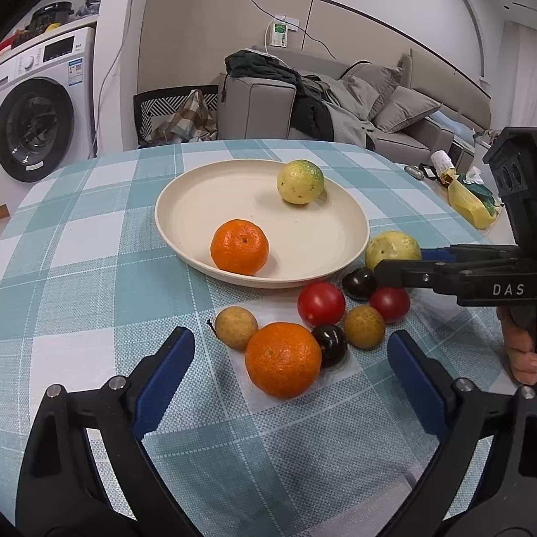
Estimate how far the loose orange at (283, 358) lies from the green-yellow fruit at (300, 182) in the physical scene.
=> ~17.7 cm.
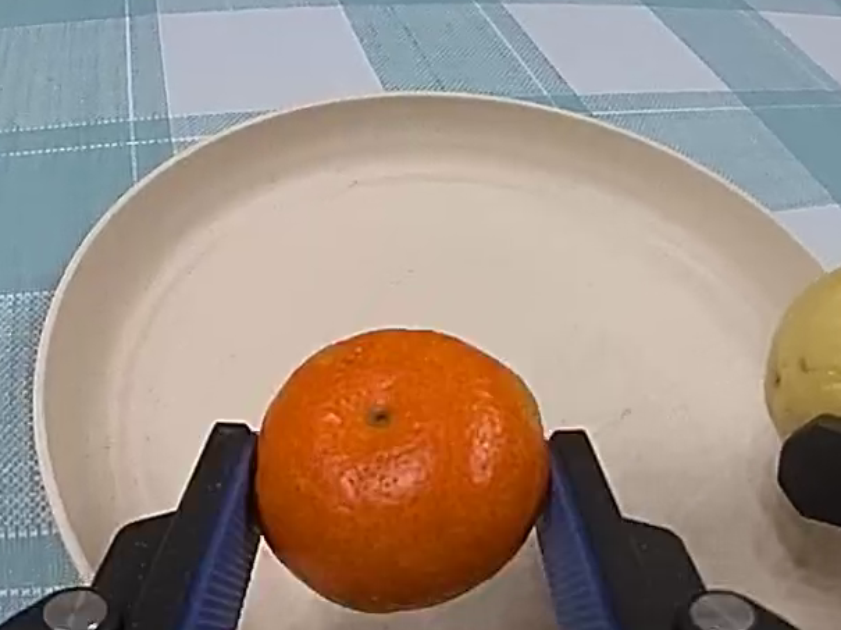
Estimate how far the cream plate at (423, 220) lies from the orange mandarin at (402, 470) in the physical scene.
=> ~13.8 cm.
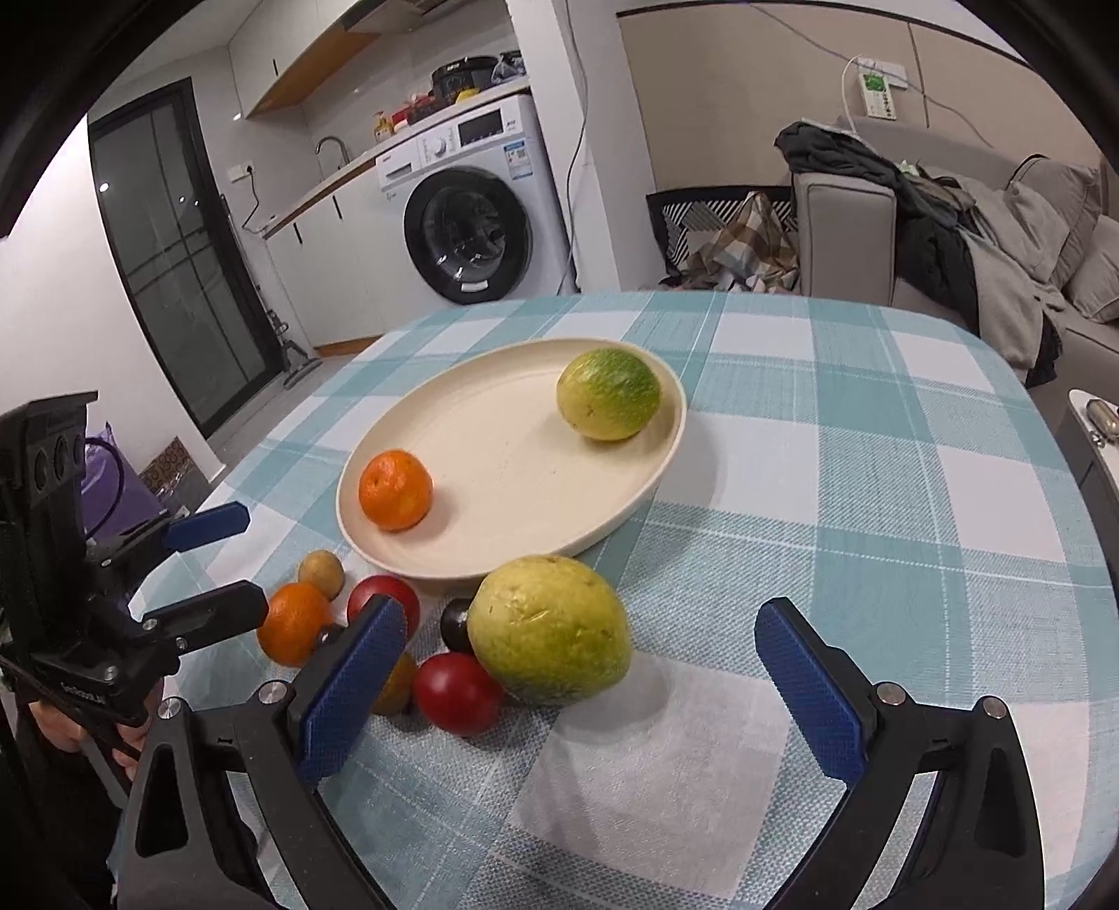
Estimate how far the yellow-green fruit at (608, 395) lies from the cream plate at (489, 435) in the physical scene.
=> ~9.4 cm.
